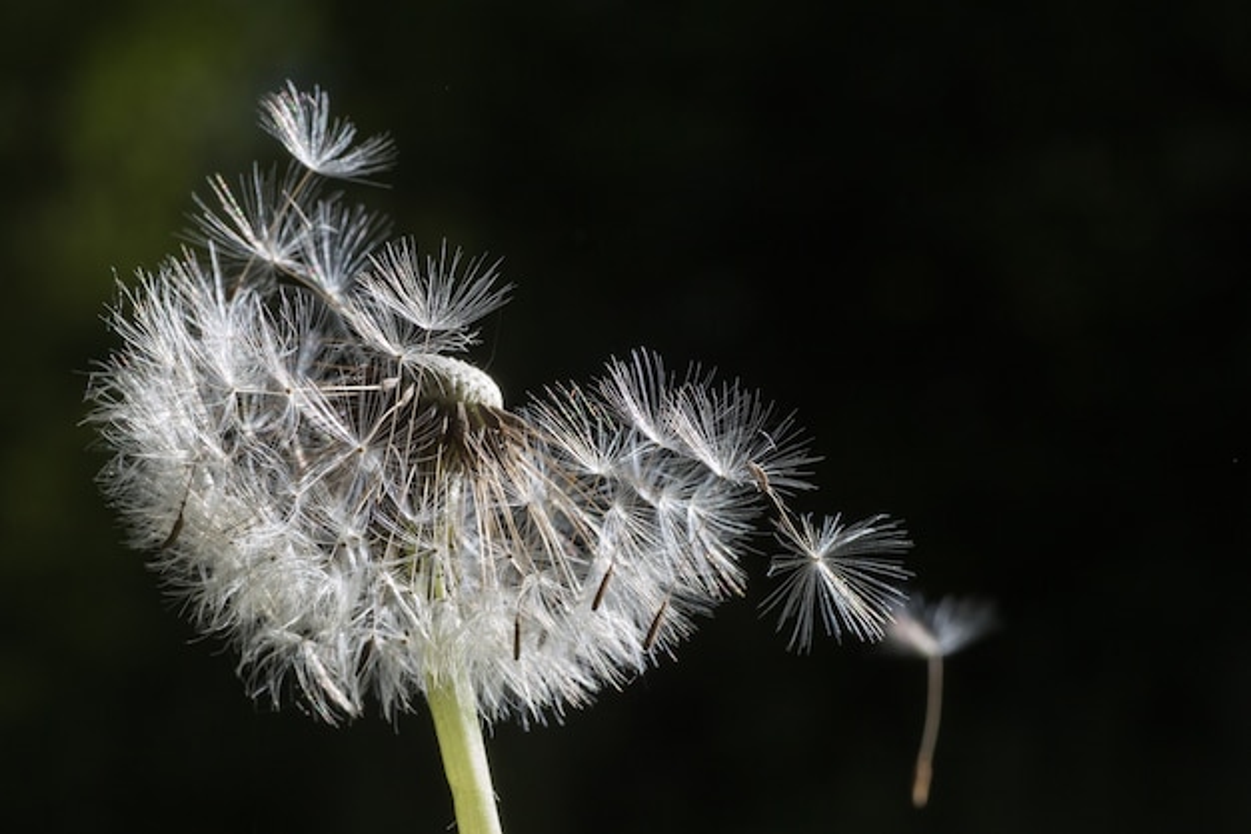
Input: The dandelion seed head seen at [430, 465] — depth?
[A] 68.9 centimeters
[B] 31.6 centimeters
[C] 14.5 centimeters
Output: C
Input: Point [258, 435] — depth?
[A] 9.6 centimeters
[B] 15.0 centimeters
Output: B
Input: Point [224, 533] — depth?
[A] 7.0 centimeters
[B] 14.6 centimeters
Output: B
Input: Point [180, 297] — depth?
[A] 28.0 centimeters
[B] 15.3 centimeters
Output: B
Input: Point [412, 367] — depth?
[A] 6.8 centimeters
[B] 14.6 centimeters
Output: B
